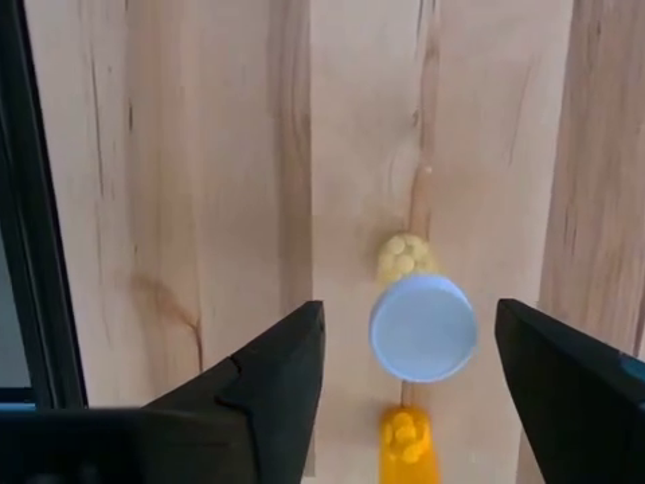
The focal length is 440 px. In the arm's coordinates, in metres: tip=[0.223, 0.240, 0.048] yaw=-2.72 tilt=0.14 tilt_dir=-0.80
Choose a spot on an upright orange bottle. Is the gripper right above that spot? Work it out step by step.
Upright orange bottle: at (423, 330)
Where the gripper would land: (418, 316)
Error right in the picture ≈ 0.001 m
Error up in the picture ≈ -0.001 m
Picture right, in the arm's axes = (cos(yaw), sin(yaw)) = (cos(-2.72), sin(-2.72)) = (-0.912, -0.409)
Picture up, in the arm's axes = (-sin(yaw), cos(yaw)) = (0.409, -0.912)
Move = error right · picture right + error up · picture up = 0.001 · (-0.912, -0.409) + (-0.001) · (0.409, -0.912) = (-0.001, 0.001) m
Goal = tip + move = (0.223, 0.240) + (-0.001, 0.001) = (0.222, 0.241) m
Distance to move = √((-0.001)² + 0.001²) = 0.001 m
Lined up (within 0.02 m)? 0.001 < 0.02, so yes
